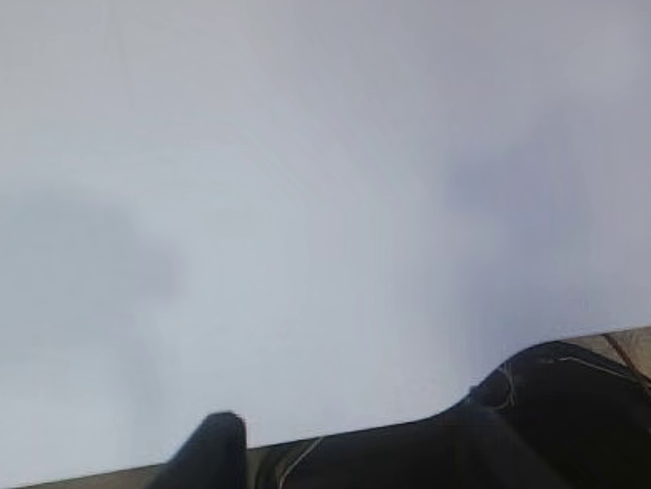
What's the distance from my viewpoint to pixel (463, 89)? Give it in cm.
35.0cm.

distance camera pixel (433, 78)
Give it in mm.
348mm.

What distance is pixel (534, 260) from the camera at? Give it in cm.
34.7cm.

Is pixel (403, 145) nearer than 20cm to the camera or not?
No.

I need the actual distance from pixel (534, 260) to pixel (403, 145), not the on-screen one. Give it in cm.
7.7cm.

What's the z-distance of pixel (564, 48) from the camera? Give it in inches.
14.0in.

